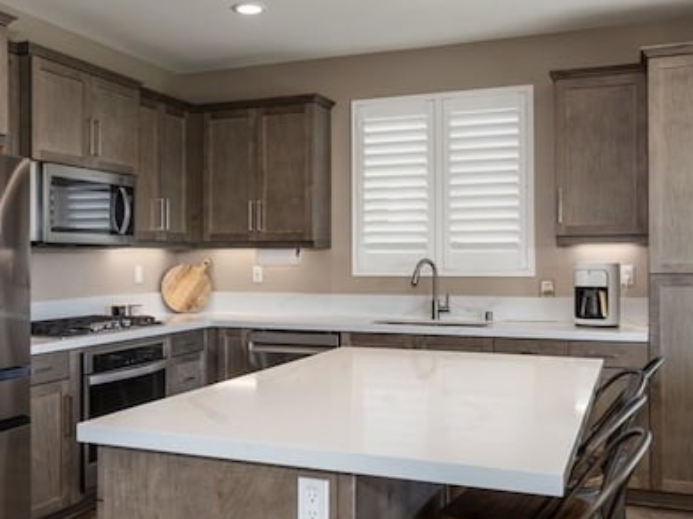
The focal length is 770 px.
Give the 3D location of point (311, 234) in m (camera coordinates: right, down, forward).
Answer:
(-0.23, -0.16, 4.98)

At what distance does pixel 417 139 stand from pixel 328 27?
911 millimetres

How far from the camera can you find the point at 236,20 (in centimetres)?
442

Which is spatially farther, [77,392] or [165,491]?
[77,392]

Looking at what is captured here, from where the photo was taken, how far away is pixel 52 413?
11.6 feet

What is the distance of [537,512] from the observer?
197 centimetres

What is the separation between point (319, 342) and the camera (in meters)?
4.53

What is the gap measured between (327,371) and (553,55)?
2.91m

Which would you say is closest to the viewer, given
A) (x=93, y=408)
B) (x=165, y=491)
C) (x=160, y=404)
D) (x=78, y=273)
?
(x=165, y=491)

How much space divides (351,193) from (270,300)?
94 cm

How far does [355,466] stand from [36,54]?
311 cm

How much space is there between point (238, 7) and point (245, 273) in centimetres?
192

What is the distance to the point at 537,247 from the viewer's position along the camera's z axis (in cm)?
472

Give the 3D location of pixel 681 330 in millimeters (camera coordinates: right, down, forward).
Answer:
(1681, 358, 3915)

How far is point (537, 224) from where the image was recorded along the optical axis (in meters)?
4.71

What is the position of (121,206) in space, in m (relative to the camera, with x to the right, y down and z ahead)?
(-1.29, -0.30, 4.44)

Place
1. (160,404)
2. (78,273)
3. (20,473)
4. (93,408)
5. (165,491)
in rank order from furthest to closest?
(78,273) > (93,408) > (20,473) > (160,404) > (165,491)

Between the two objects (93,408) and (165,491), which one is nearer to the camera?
(165,491)

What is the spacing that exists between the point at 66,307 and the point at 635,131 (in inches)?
131

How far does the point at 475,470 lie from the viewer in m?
1.41

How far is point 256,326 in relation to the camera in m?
4.69

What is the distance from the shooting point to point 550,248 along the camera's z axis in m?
4.69

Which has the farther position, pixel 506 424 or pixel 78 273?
pixel 78 273
